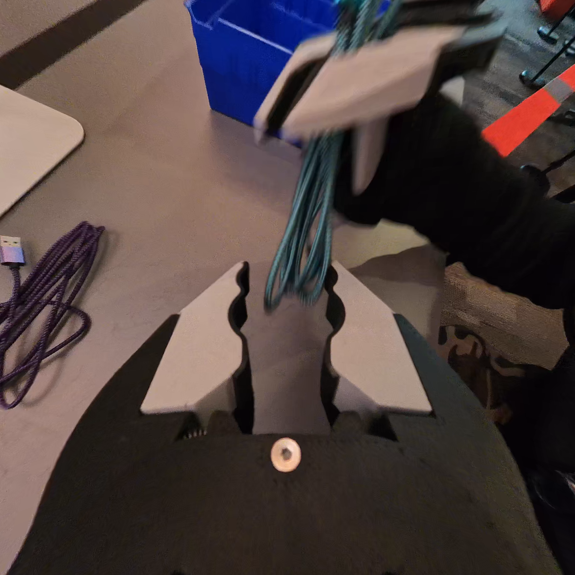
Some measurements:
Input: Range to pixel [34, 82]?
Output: It's about 29.4 centimeters away.
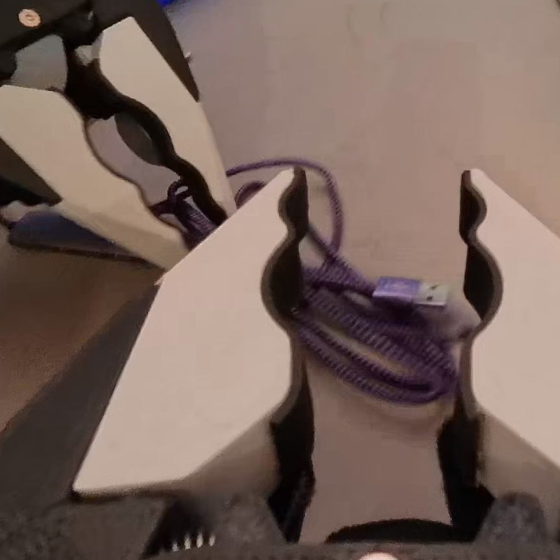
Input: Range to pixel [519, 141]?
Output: It's about 22.7 centimeters away.
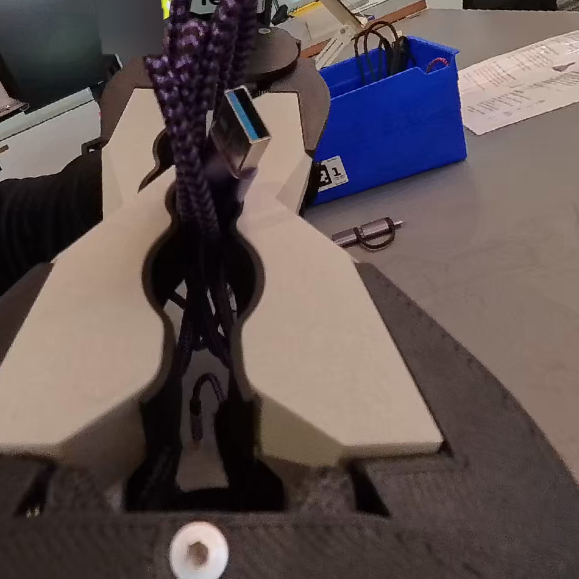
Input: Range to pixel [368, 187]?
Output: It's about 50.5 centimeters away.
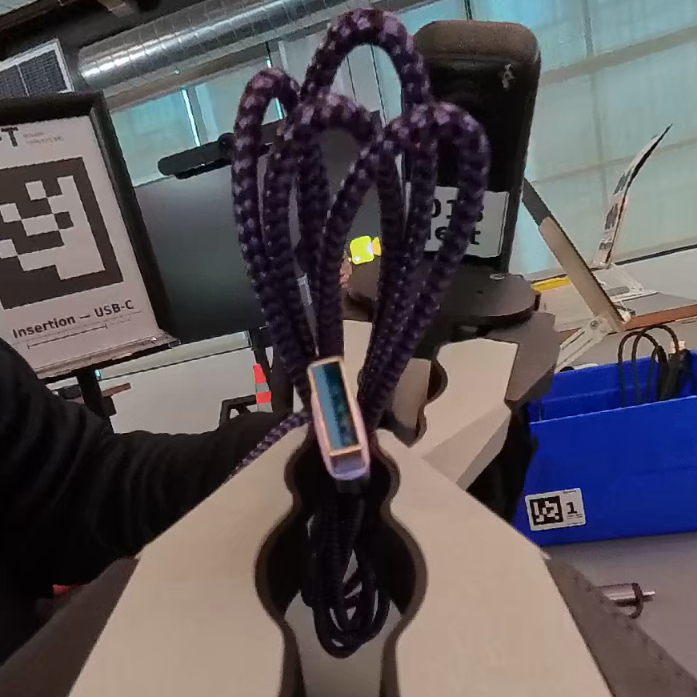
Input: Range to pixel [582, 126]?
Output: It's about 507.6 centimeters away.
